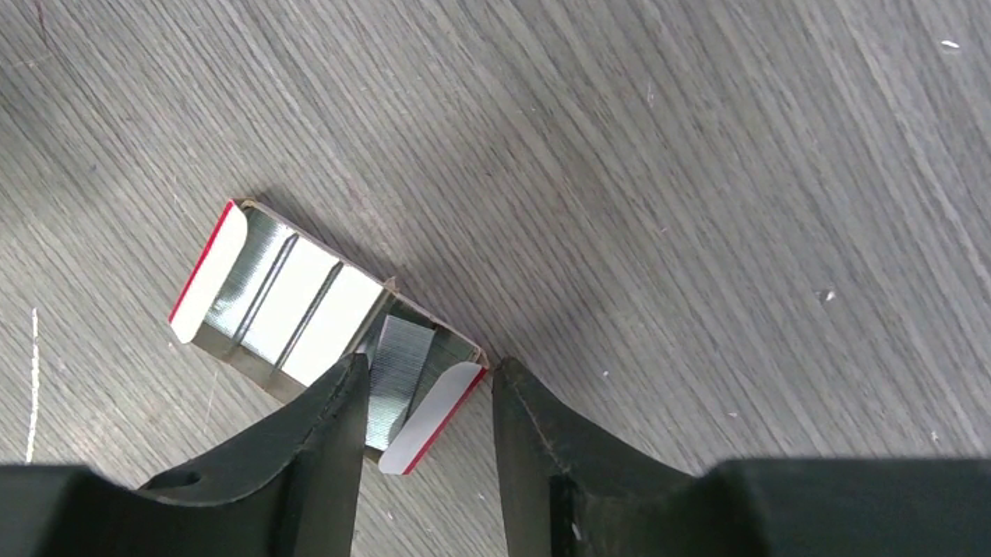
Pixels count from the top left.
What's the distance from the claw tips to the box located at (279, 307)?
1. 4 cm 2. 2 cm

1. 4 cm

